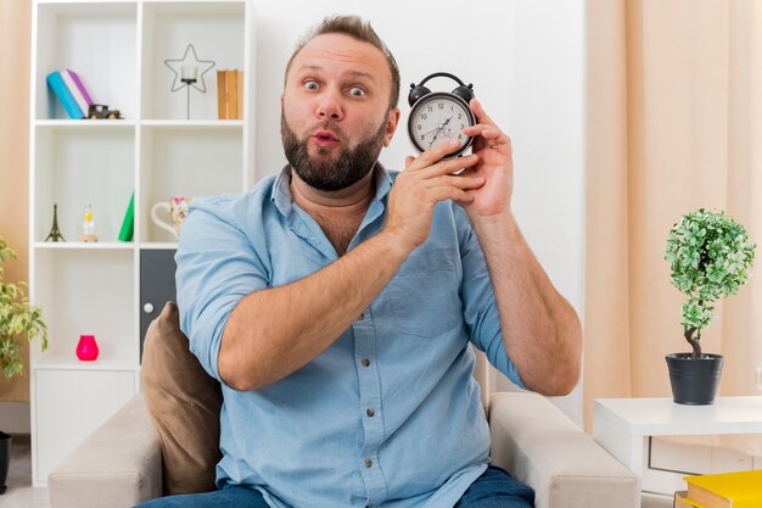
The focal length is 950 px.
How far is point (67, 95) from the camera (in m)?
3.33
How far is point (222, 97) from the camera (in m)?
3.31
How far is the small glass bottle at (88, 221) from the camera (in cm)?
334.0
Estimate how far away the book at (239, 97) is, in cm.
330.9
